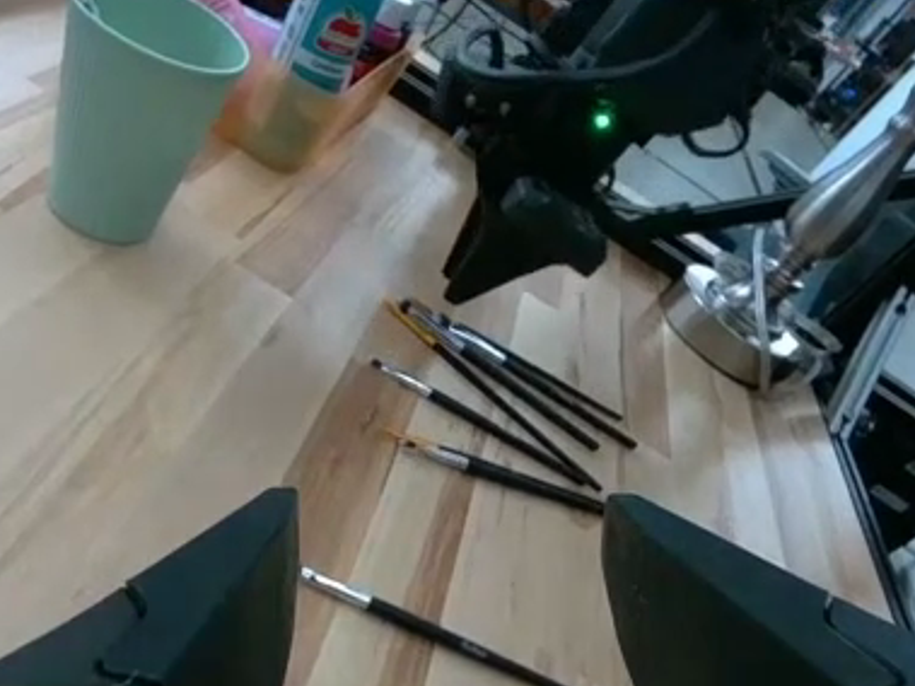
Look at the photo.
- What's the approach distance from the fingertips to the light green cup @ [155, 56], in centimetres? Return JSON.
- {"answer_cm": 25.2}
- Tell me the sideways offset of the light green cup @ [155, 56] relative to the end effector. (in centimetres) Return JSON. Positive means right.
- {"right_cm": -10.5}
